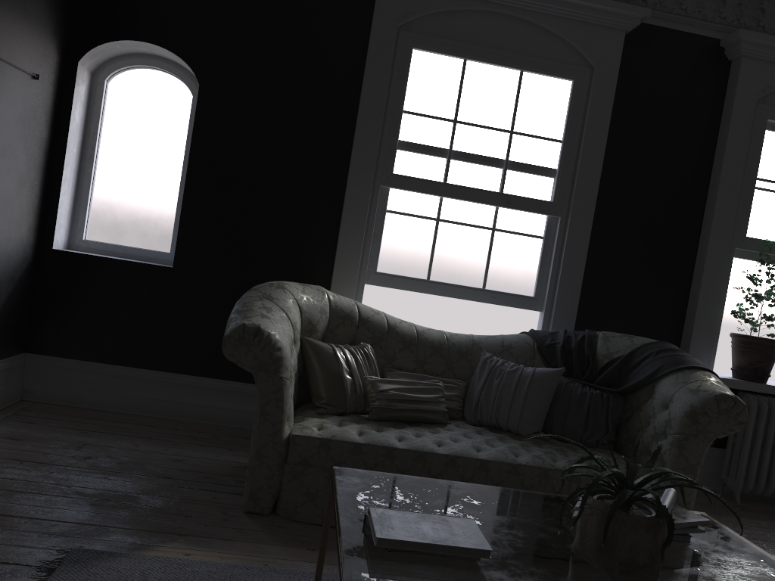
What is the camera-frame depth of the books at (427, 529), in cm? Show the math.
Edge pixels: (363, 529), (489, 544)
Actual span parallel to the image plane: about 34.2 cm
Span in the image = sqrt((489 - 363)^2 + (544 - 529)^2) = 127 px
Focal length: about 670 px
Distance from the camera = focal length * actual span / span in the image = 670 * 34.2 / 127 = 180.4 cm
